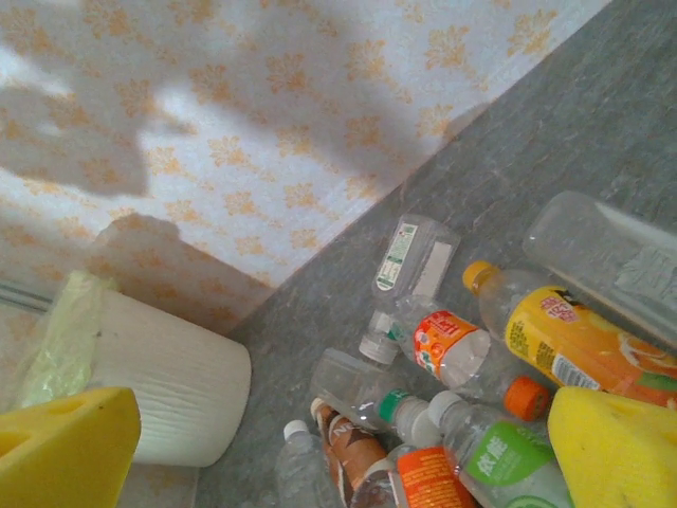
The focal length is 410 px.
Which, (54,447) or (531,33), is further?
(531,33)

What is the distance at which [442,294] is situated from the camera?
45.4 centimetres

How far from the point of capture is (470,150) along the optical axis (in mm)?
518

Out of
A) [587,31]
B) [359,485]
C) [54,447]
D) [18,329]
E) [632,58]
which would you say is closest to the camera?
[54,447]

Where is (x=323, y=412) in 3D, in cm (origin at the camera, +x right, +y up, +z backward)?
(-2.2, -18.3, -46.7)

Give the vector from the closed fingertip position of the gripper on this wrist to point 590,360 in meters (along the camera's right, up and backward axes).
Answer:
(0.153, -0.033, -0.161)

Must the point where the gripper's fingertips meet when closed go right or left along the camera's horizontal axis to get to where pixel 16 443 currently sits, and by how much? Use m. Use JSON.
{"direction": "left", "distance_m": 0.055}

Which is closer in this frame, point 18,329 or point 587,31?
point 587,31

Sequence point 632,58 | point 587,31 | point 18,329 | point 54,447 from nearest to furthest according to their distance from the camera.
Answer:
1. point 54,447
2. point 632,58
3. point 587,31
4. point 18,329

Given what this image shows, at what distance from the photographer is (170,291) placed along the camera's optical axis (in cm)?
79.4

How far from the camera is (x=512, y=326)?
306mm

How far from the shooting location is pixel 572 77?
0.438 meters

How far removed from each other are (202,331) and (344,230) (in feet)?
0.933

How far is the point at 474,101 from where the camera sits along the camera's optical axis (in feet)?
1.719

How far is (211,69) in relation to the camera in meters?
0.484

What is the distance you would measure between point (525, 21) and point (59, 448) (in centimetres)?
54.3

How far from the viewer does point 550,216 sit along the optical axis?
285mm

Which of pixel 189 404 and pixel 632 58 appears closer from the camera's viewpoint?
pixel 632 58

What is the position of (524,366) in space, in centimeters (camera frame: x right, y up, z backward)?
(14.8, -9.4, -33.4)

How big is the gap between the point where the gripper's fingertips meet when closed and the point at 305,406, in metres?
0.504

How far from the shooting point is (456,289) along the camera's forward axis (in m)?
0.442

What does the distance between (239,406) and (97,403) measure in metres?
0.608

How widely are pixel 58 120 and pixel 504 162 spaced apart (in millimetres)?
552

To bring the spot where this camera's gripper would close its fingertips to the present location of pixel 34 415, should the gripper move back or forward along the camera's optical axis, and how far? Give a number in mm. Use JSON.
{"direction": "back", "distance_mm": 18}

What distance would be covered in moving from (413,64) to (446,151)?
12.4cm

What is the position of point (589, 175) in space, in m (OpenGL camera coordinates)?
(0.226, 0.069, -0.376)
